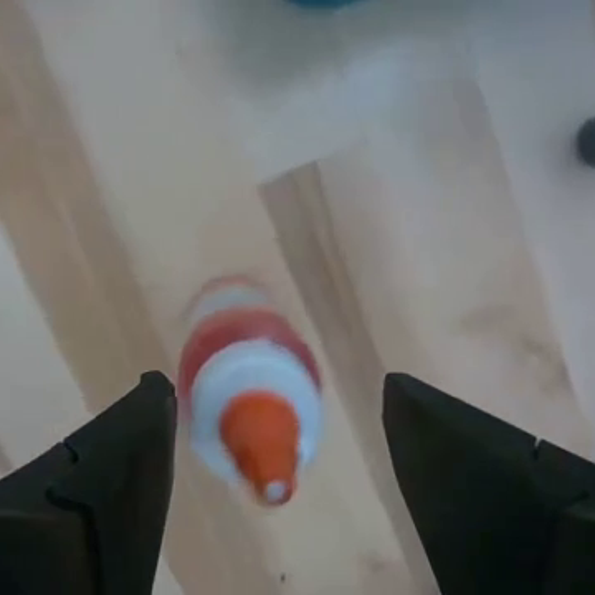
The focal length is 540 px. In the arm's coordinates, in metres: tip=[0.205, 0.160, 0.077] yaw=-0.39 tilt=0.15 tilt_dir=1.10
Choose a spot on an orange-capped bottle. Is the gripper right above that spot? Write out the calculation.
Orange-capped bottle: at (245, 372)
Spot straight below the gripper: (282, 392)
Error right in the picture ≈ -0.008 m
Error up in the picture ≈ 0.003 m
Picture right, in the arm's axes = (cos(yaw), sin(yaw)) = (cos(-0.39), sin(-0.39)) = (0.925, -0.380)
Picture up, in the arm's axes = (-sin(yaw), cos(yaw)) = (0.380, 0.925)
Move = error right × picture right + error up × picture up = -0.008 × (0.925, -0.380) + 0.003 × (0.380, 0.925) = (-0.006, 0.006) m
Goal = tip + move = (0.205, 0.160) + (-0.006, 0.006) = (0.199, 0.166) m
Length of the move = √((-0.006)² + 0.006²) = 0.008 m
Lined up (within 0.02 m)? 0.008 < 0.02, so yes
